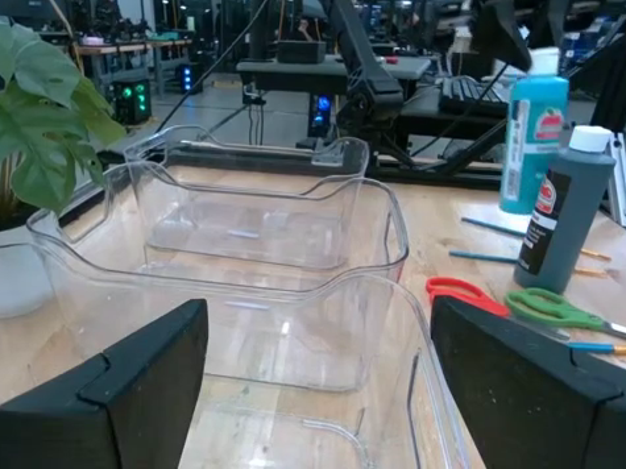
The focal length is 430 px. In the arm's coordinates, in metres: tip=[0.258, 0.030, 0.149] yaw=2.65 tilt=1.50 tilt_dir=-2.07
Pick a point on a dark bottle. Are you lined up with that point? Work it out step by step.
Dark bottle: at (573, 185)
Spot straight below the gripper: below the picture
Error right in the picture ≈ 0.252 m
Error up in the picture ≈ 0.268 m
Picture right, in the arm's axes = (cos(yaw), sin(yaw)) = (cos(2.65), sin(2.65)) = (-0.882, 0.472)
Picture up, in the arm's axes = (-sin(yaw), cos(yaw)) = (-0.472, -0.882)
Move = error right × picture right + error up × picture up = 0.252 × (-0.882, 0.472) + 0.268 × (-0.472, -0.882) = (-0.349, -0.117) m
Target = tip + move = (0.258, 0.030) + (-0.349, -0.117) = (-0.091, -0.087) m
Distance to move = √((-0.349)² + (-0.117)²) = 0.368 m
Lined up (within 0.02 m)? 0.368 ≥ 0.02, so no
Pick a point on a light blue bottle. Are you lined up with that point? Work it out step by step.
Light blue bottle: at (542, 91)
Spot straight below the gripper: below the picture
Error right in the picture ≈ 0.250 m
Error up in the picture ≈ 0.347 m
Picture right, in the arm's axes = (cos(yaw), sin(yaw)) = (cos(2.65), sin(2.65)) = (-0.882, 0.472)
Picture up, in the arm's axes = (-sin(yaw), cos(yaw)) = (-0.472, -0.882)
Move = error right × picture right + error up × picture up = 0.250 × (-0.882, 0.472) + 0.347 × (-0.472, -0.882) = (-0.384, -0.188) m
Target = tip + move = (0.258, 0.030) + (-0.384, -0.188) = (-0.126, -0.158) m
Distance to move = √((-0.384)² + (-0.188)²) = 0.428 m
Lined up (within 0.02 m)? 0.428 ≥ 0.02, so no
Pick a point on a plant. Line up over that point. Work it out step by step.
Plant: at (0, 138)
Spot straight below the gripper: below the picture
Error right in the picture ≈ -0.179 m
Error up in the picture ≈ 0.166 m
Picture right, in the arm's axes = (cos(yaw), sin(yaw)) = (cos(2.65), sin(2.65)) = (-0.882, 0.472)
Picture up, in the arm's axes = (-sin(yaw), cos(yaw)) = (-0.472, -0.882)
Move = error right × picture right + error up × picture up = -0.179 × (-0.882, 0.472) + 0.166 × (-0.472, -0.882) = (0.080, -0.231) m
Target = tip + move = (0.258, 0.030) + (0.080, -0.231) = (0.338, -0.201) m
Distance to move = √(0.080² + (-0.231)²) = 0.244 m
Lined up before the move (within 0.02 m)? 0.244 ≥ 0.02, so no
